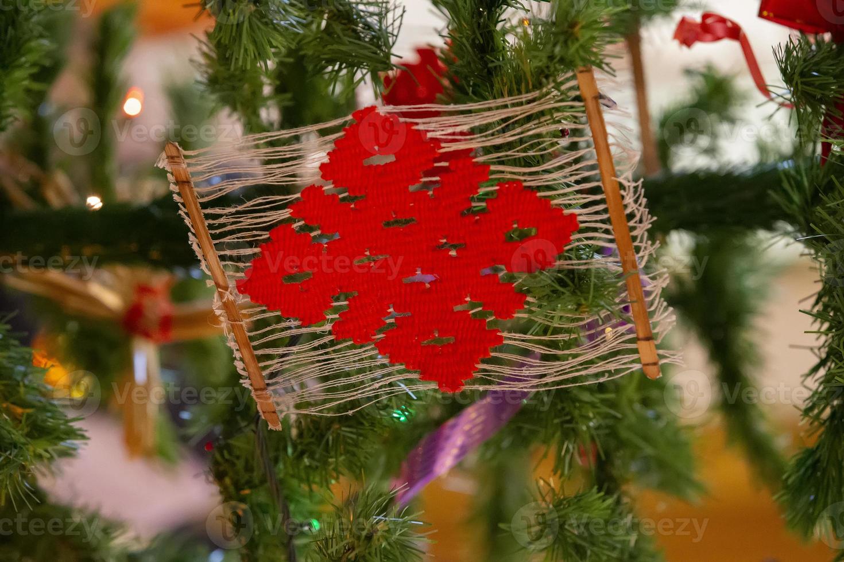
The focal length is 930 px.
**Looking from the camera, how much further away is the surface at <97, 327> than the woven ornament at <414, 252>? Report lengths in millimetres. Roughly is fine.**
165

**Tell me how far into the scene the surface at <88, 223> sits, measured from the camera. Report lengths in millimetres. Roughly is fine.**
346

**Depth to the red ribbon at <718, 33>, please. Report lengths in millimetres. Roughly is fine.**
298

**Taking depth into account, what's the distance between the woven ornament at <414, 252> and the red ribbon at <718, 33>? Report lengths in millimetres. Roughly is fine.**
123

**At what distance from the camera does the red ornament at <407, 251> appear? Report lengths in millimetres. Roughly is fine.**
274

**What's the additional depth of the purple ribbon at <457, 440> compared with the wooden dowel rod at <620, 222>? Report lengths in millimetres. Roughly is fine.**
55

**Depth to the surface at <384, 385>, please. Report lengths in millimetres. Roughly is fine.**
296

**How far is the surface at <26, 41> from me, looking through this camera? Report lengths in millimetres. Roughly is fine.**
308

